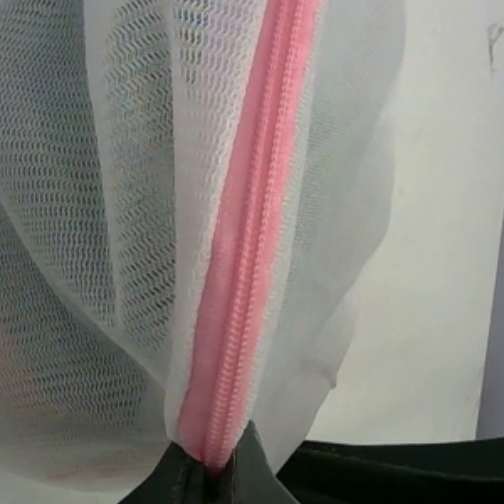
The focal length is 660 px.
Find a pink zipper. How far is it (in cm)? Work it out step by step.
Position in the image: (234, 299)
Endpoints: (225, 178), (286, 190)
Span in pixels = √((286 - 225)² + (190 - 178)²) = 62 px
Actual span ≈ 1.1 cm
Distance = focal length · actual span / span in pixels = 660 · 1.1 / 62 = 11.7 cm
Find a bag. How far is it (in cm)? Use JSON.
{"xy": [126, 148], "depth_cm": 12.5}
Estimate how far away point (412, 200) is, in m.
0.50
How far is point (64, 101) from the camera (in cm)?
13.8
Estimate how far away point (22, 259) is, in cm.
15.3
